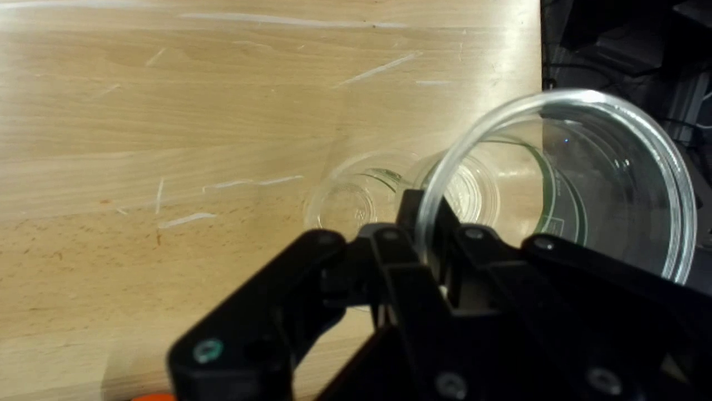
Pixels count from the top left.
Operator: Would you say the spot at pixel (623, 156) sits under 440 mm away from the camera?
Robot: Yes.
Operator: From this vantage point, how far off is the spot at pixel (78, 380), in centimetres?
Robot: 29.5 cm.
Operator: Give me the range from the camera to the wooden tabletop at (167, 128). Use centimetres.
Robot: 29.8 cm.
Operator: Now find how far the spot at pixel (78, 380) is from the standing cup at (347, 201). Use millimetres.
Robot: 235 mm.
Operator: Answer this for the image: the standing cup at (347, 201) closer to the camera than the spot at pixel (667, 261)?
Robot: No.
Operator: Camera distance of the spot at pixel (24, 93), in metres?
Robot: 0.281 m.
